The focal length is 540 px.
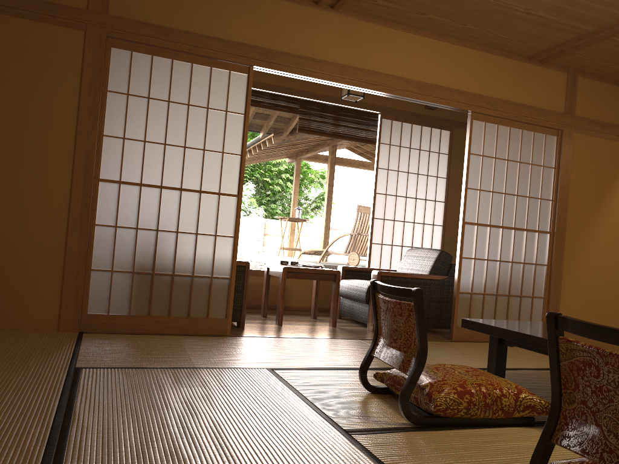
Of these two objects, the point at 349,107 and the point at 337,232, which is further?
the point at 337,232

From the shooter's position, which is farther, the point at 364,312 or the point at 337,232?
the point at 337,232

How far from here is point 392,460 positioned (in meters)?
1.74

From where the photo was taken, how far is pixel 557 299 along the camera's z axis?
486 cm

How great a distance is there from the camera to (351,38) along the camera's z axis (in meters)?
4.10

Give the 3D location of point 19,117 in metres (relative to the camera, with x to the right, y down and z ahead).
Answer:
(-1.80, -0.78, 3.32)

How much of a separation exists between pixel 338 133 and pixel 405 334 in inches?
160

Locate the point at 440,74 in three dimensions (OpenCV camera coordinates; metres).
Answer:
(1.08, -1.38, 4.39)

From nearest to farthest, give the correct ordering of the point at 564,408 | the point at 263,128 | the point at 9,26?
the point at 564,408, the point at 9,26, the point at 263,128

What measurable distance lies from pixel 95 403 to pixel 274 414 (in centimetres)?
69

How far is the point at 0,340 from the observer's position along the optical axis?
9.97 feet

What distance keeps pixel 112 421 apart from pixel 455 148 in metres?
5.48

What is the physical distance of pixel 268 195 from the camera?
19090mm

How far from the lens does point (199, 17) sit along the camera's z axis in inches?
146

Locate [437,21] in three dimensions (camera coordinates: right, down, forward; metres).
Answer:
(0.99, -1.71, 4.13)

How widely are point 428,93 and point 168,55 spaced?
2.04 m

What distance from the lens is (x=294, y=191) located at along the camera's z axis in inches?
416

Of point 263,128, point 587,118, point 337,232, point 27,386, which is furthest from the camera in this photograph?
point 337,232

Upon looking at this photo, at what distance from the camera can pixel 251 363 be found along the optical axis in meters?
3.00

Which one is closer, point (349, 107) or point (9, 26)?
point (9, 26)

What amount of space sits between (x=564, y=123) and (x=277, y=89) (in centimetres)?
281

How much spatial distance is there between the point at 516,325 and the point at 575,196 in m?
2.67

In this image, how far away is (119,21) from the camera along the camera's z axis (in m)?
3.50
